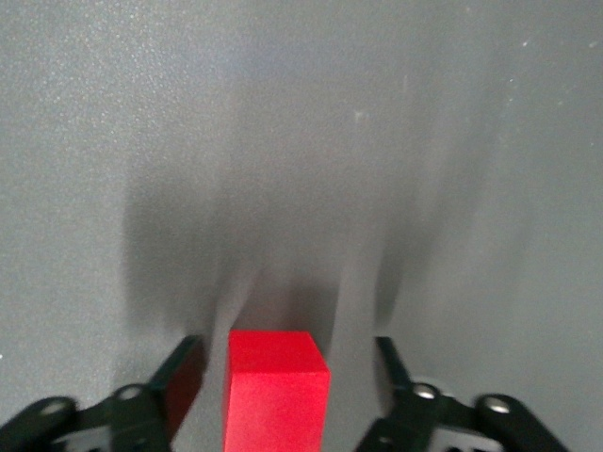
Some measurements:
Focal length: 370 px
(1) What's the range from the camera to point x=543, y=254? Use cm. Digits only.
Solution: 18.1
(2) How distant is point x=283, y=118 from point x=168, y=383? Use cm. Digits only.
Solution: 10.5
(3) Point x=283, y=118 — depth? Use cm. Digits only.
Solution: 14.3
(4) point x=450, y=391 or point x=205, y=233 nearer to camera
Solution: point x=205, y=233
(5) Not the pixel distance, the real one: how far is point x=301, y=26 from point x=205, y=233? Use cm. Digits only.
Solution: 8.8
(6) Who's closer to the camera, point x=526, y=215 or point x=168, y=383?
Solution: point x=168, y=383
(7) how far away is point x=301, y=26 from the camera in this shot
Use cm. Digits only.
Solution: 13.9
(8) If you stretched a string from point x=450, y=391 straight to point x=543, y=254, how long would it be? Use cm. Digits only.
Solution: 8.3
